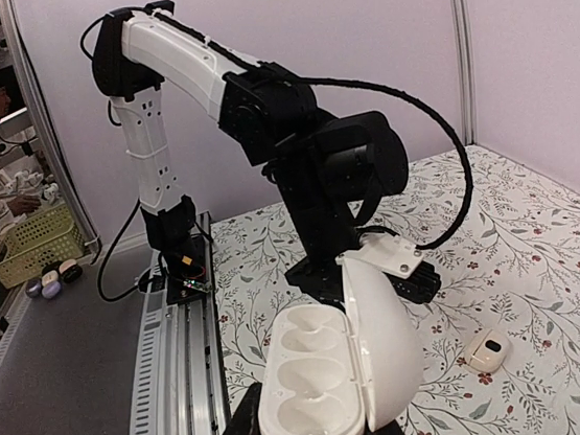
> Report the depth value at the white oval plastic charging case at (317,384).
7.6 centimetres
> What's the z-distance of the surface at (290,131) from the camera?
30.5 centimetres
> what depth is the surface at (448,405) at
30.8 centimetres
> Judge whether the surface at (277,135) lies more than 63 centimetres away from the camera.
No
